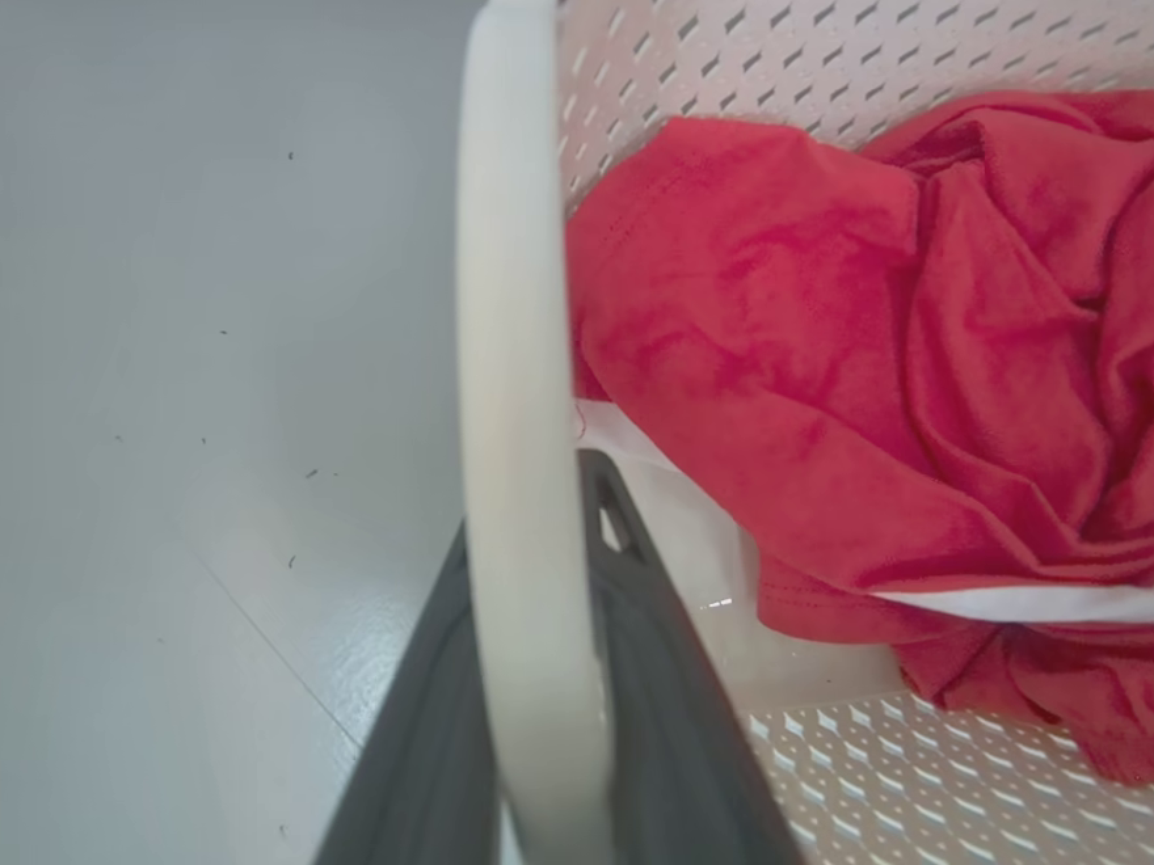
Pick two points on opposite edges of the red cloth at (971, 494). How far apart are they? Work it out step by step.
Real size ≈ 18.1 cm
Endpoints: (963, 101), (976, 707)
Size in pixels = √((976 − 963)² + (707 − 101)²) = 606 px
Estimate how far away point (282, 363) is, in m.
0.259
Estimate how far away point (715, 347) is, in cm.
17.5
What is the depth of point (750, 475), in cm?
16.7
